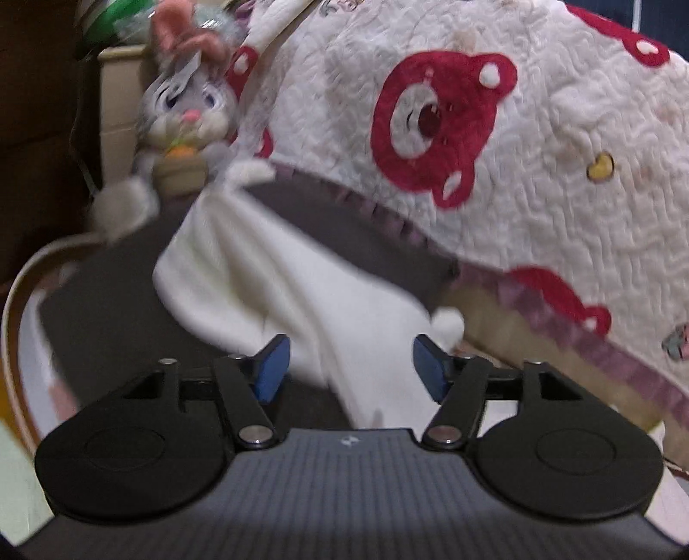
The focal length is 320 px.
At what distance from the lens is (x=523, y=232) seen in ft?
1.185

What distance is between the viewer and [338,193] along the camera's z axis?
0.471 meters

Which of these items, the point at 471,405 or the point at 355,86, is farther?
the point at 355,86

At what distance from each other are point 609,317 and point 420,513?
44.4cm

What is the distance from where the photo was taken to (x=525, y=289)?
0.386 metres

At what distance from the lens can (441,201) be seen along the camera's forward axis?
397 mm

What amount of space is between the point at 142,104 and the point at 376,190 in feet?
1.345

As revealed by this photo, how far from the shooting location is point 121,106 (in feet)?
1.322

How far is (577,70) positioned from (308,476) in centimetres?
45.7

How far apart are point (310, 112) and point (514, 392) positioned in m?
0.508

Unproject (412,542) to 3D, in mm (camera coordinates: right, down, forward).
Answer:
(10, 39, 37)

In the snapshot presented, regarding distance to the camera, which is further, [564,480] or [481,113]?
[481,113]

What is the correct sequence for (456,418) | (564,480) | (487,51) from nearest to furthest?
1. (564,480)
2. (456,418)
3. (487,51)

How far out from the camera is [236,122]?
1.606 ft

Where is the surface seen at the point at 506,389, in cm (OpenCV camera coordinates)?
(5.0, 3.1, 8.8)

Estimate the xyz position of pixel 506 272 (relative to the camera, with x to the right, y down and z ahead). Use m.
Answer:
(0.213, -0.020, 0.393)

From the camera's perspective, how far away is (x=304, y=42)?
0.418m

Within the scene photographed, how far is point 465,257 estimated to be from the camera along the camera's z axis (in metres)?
0.409

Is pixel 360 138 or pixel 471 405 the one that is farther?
pixel 360 138

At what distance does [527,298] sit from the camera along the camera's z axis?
1.272 feet

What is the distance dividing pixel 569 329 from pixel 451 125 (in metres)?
0.316

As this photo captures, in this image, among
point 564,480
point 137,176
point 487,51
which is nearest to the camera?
point 564,480

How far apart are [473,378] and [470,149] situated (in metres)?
0.350
